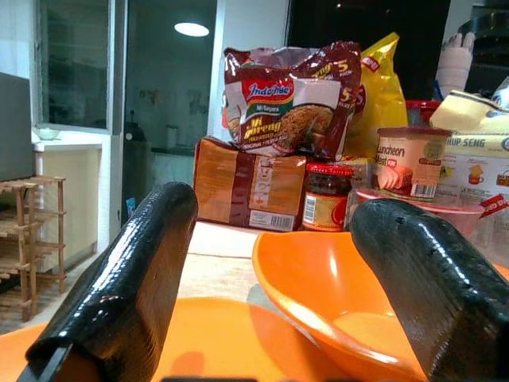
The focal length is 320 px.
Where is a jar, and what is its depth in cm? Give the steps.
Pixel: (328, 181)
Endpoints: (306, 196), (347, 199)
Apparent size = sqrt((347 - 306)^2 + (199 - 196)^2) = 41 px
True size ≈ 5.3 cm
Distance from the camera = focal length * true size / apparent size = 320 * 5.3 / 41 = 41.4 cm
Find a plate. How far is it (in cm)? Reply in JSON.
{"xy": [219, 337], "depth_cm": 19.7}
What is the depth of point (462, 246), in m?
0.066
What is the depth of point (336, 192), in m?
0.413
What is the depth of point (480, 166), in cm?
39.9
